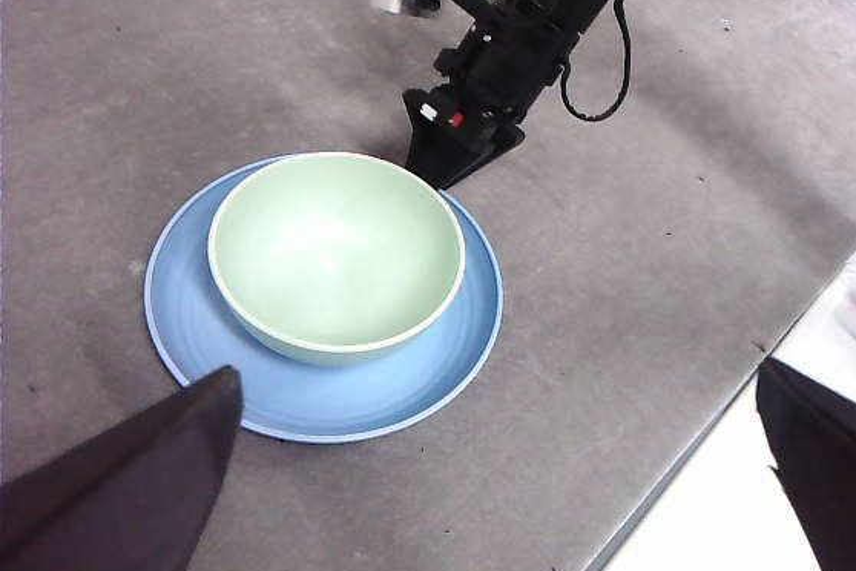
how far sideways is the blue plate located at column 462, row 323 from the tool tip
Use a full sentence. The left/right displacement of the blue plate located at column 462, row 323 relative to the tool tip is 0.026 metres left.
How far past the fingertips, in the pointing direction, is the green bowl located at column 339, row 247? Use a full sentence. Looking down the gripper's axis, the fingertips are behind the green bowl located at column 339, row 247 by 0.305 metres.
How big is the sideways gap from the hand to the green bowl located at column 339, row 247, and which way? Use a full sentence. The TCP must translate sideways to align with the green bowl located at column 339, row 247, by 0.105 metres left.
